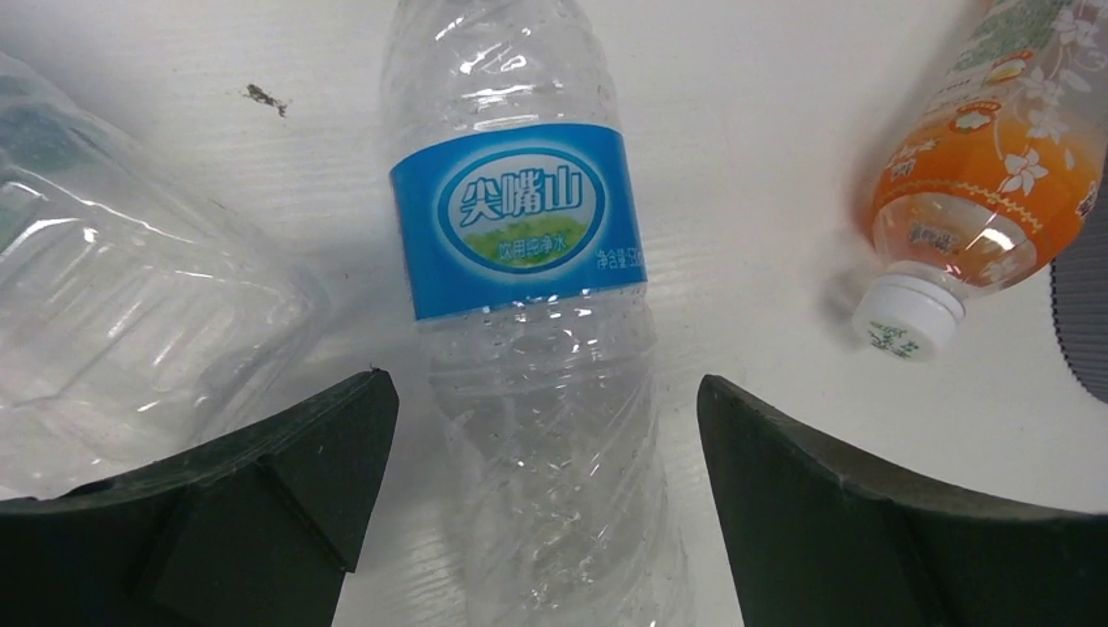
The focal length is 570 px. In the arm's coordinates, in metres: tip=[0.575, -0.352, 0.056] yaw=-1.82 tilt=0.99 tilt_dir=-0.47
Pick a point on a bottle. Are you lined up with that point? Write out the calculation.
Bottle: at (991, 176)
Going straight down, the gripper lands at: (509, 376)
Offset right in the picture ≈ 0.146 m
Offset up in the picture ≈ 0.067 m
Picture right, in the arm's axes = (cos(yaw), sin(yaw)) = (cos(-1.82), sin(-1.82)) = (-0.247, -0.969)
Picture up, in the arm's axes = (-sin(yaw), cos(yaw)) = (0.969, -0.247)
Move = offset right * picture right + offset up * picture up = 0.146 * (-0.247, -0.969) + 0.067 * (0.969, -0.247) = (0.029, -0.158) m
New position = tip + move = (0.575, -0.352) + (0.029, -0.158) = (0.604, -0.510) m
Distance to move = sqrt(0.029^2 + (-0.158)^2) = 0.161 m
Lined up (within 0.02 m)? 0.161 >= 0.02, so no
